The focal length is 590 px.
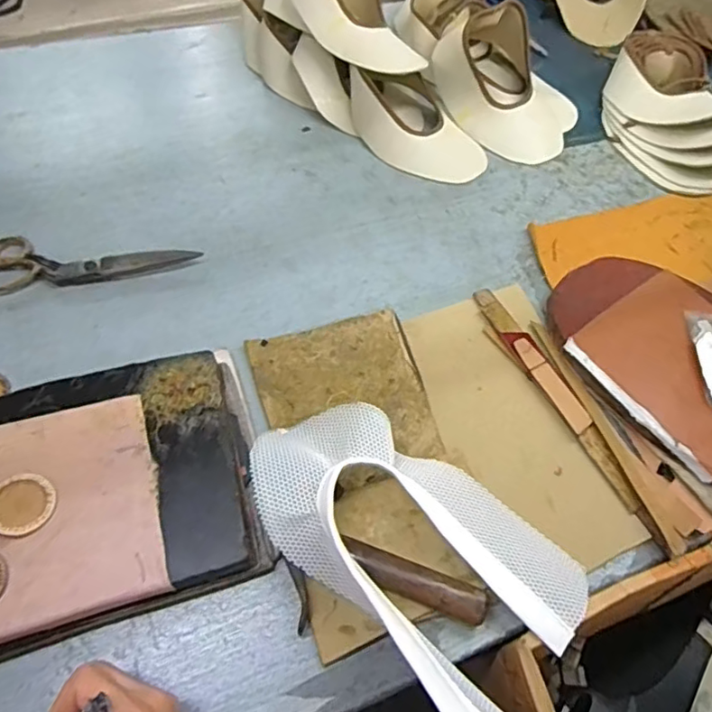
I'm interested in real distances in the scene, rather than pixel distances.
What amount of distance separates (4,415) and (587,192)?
70.4 centimetres

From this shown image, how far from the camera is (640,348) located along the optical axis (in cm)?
59.1

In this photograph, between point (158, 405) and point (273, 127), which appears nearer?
point (158, 405)

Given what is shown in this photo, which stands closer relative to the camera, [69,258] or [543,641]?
[543,641]

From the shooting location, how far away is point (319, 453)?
50.8 centimetres

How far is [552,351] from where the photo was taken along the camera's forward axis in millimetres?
611

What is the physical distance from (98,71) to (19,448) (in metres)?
0.592

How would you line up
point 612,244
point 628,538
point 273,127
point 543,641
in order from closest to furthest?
point 543,641 → point 628,538 → point 612,244 → point 273,127

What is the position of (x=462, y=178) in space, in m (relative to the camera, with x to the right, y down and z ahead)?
(0.141, -0.234, 0.758)

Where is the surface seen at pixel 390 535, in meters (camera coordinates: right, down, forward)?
(0.030, 0.152, 0.505)

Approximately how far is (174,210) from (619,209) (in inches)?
22.05

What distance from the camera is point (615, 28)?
0.948 meters

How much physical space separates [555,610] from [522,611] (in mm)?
26

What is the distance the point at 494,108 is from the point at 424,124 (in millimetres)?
98

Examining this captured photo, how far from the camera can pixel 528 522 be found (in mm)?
516

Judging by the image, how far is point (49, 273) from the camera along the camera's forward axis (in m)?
0.627

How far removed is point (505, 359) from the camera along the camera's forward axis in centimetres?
60.1

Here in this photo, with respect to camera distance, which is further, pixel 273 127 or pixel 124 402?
pixel 273 127

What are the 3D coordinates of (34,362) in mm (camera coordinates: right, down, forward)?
(-308, 5, 587)

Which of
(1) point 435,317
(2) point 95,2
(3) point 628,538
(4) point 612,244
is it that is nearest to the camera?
(3) point 628,538

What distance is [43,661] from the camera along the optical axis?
0.456m

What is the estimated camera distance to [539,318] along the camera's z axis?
63.6cm

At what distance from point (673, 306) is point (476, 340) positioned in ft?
0.720
